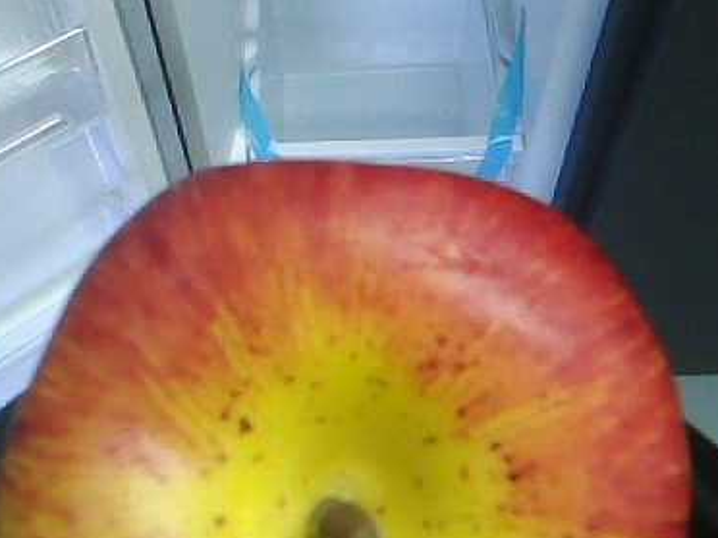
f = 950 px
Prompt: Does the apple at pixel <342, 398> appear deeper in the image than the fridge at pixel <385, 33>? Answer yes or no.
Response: no

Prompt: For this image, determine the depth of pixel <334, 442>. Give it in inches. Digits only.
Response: 3.4

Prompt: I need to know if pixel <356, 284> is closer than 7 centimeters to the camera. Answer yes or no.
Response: no

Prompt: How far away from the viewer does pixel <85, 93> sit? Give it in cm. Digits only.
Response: 60.1

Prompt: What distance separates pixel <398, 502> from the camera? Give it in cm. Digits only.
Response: 8.7

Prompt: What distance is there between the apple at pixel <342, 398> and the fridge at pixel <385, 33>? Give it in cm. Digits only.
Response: 125.3

